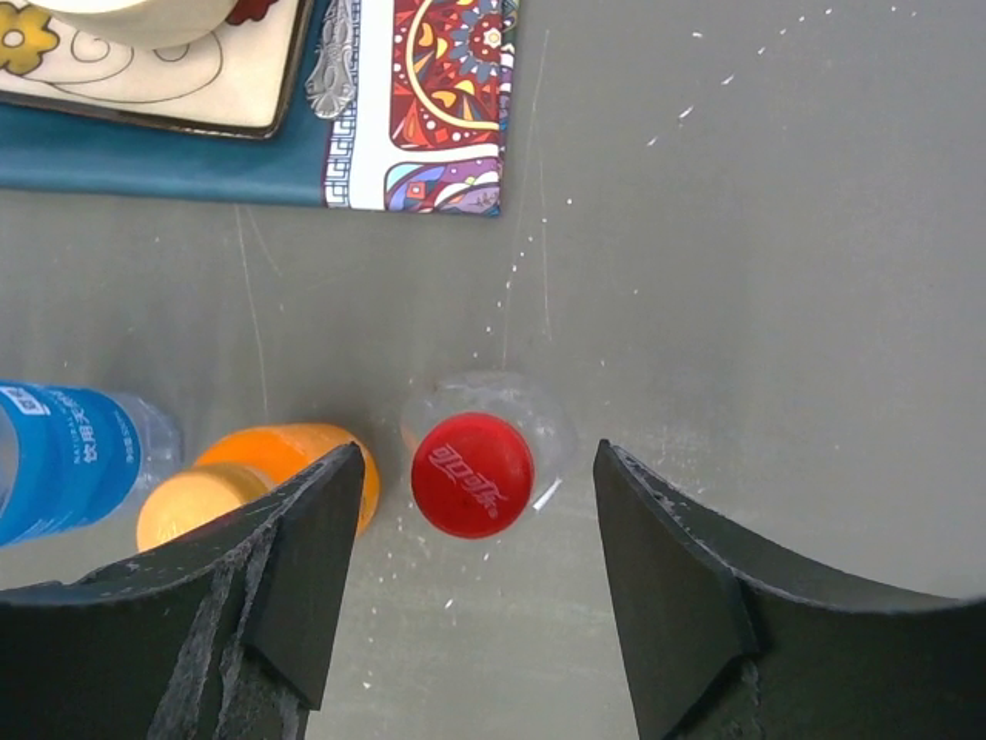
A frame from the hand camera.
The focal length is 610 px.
Could you figure out which of the red cap at (473, 463) and the bottle at (83, 454) is farther away?
Answer:
The bottle is the farther one.
How wide does the hand have to open to take the red cap at (473, 463)? I need it in cm. Round it.
Answer:
Around 3 cm across.
